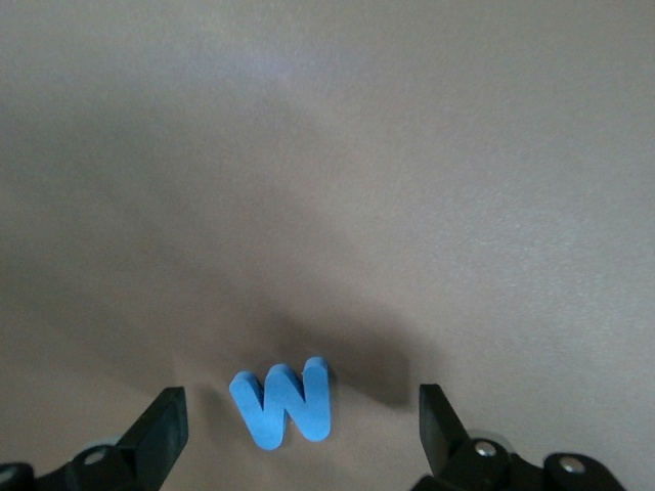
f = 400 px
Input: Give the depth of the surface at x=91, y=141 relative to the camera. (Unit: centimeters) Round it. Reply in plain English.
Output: Looking through the camera, the surface at x=91, y=141 is about 15 centimeters away.
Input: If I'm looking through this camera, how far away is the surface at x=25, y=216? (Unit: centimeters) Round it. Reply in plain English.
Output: Relative to the camera, the surface at x=25, y=216 sits at a depth of 16 centimeters.
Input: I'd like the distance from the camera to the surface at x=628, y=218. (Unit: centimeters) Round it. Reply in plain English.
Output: From where the picture was taken, the surface at x=628, y=218 is about 14 centimeters away.
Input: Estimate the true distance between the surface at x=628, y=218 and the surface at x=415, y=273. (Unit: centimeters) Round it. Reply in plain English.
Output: The actual distance between the surface at x=628, y=218 and the surface at x=415, y=273 is close to 8 centimeters.
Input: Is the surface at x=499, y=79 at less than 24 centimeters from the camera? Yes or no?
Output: Yes
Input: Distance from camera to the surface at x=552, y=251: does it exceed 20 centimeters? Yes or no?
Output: No
